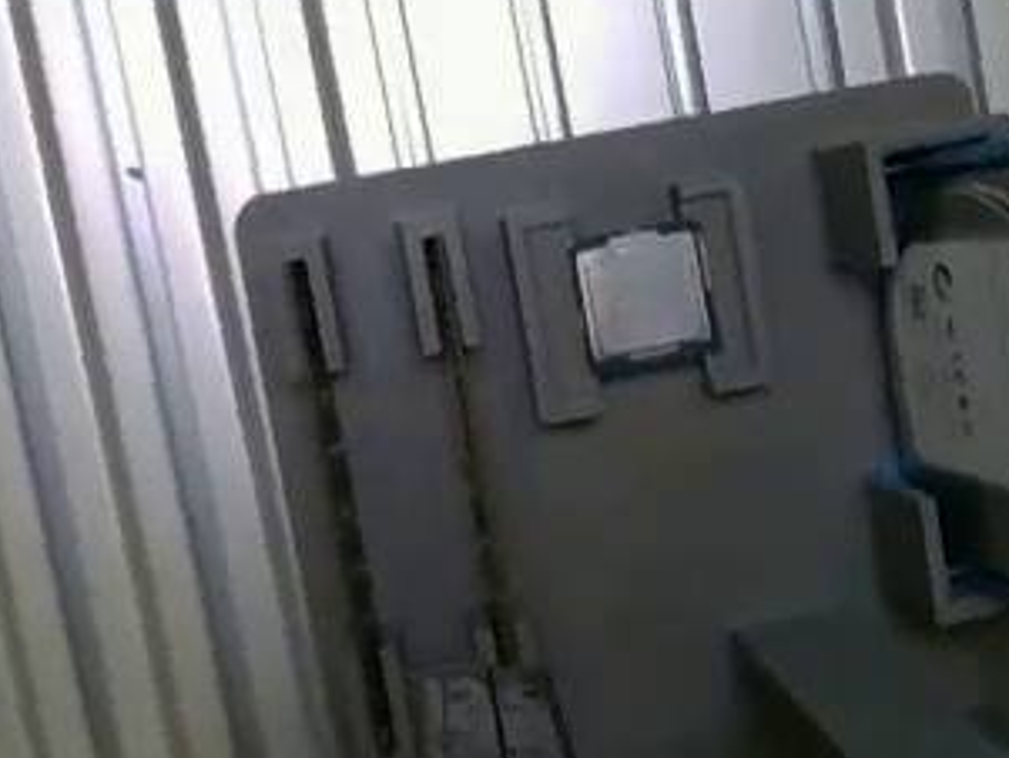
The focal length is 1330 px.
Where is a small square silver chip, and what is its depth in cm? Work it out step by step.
Pixel: (645, 293)
Opposite edges: (635, 231), (652, 361)
Span in the image = sqrt((652 - 635)^2 + (361 - 231)^2) = 131 px
Physical span: about 3.5 cm
Depth = focal length * physical span / span in the image = 1330 * 3.5 / 131 = 35.5 cm
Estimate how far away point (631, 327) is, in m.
0.352
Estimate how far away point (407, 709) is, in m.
0.355
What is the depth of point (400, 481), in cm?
36.4
